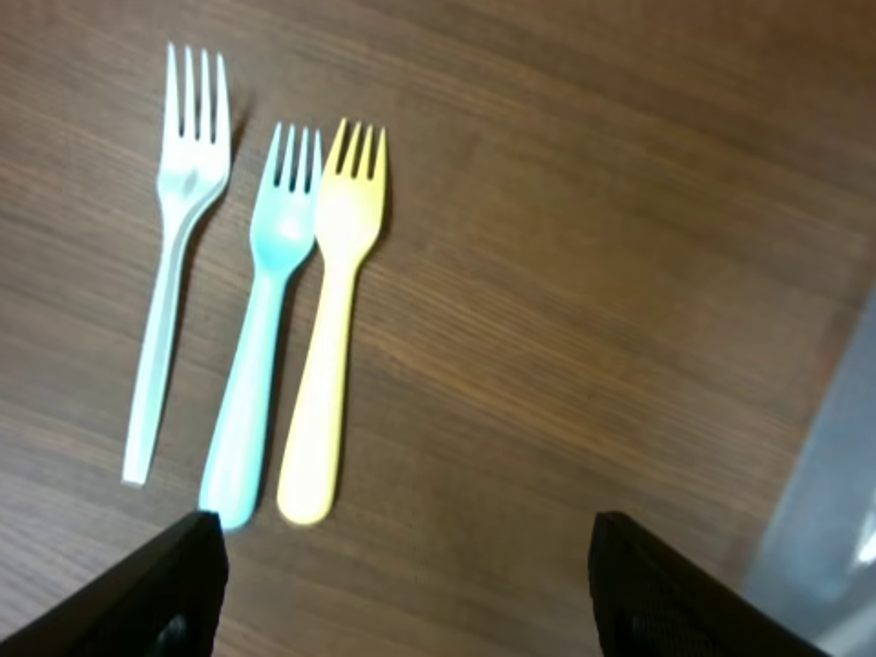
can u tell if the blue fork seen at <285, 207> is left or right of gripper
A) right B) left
B
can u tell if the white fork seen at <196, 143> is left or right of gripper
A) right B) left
B
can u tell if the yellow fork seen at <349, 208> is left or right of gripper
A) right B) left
B
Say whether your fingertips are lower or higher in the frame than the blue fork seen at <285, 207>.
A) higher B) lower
B
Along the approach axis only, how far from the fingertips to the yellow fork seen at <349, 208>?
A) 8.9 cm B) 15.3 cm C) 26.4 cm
B
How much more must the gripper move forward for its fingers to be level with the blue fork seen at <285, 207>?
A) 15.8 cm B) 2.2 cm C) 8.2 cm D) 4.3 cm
A
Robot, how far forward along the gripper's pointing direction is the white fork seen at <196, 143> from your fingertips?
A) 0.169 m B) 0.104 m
A
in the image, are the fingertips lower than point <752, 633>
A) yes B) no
B
